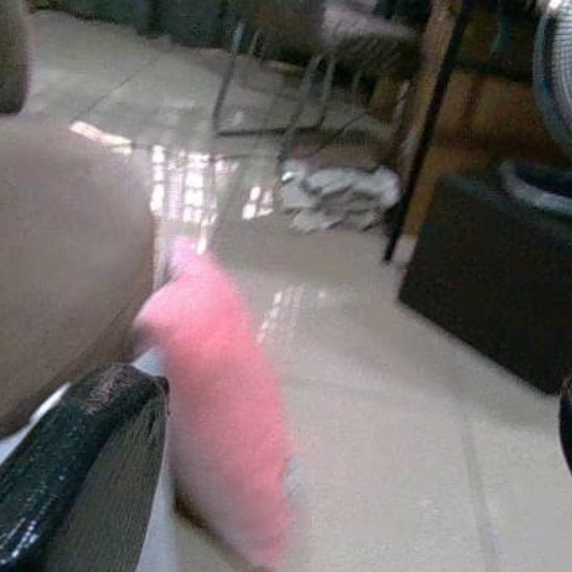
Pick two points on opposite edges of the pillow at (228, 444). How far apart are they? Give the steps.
Physical size: about 39.8 cm
Edges: (179, 239), (258, 570)
Size in pixels = sqrt((258 - 179)^2 + (570 - 239)^2) = 340 px
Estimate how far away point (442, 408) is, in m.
0.986
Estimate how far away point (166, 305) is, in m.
0.572
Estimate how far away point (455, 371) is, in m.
1.070
